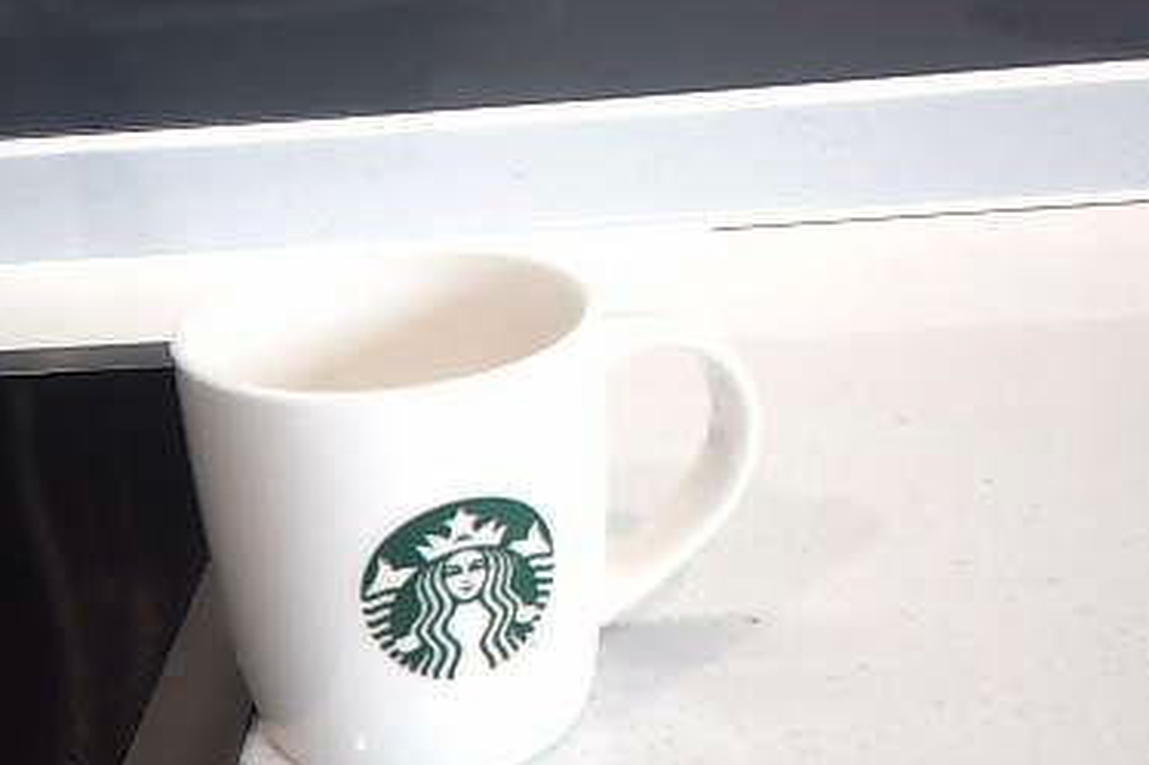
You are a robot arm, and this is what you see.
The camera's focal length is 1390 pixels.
Question: Which way should a virtual pan shift the view, left or right, so that the mug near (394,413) drifts toward the centre?
Answer: left

Question: If the robot turned its wrist camera as little as possible so that the mug ended up dead centre, would it turn right or left?
Answer: left

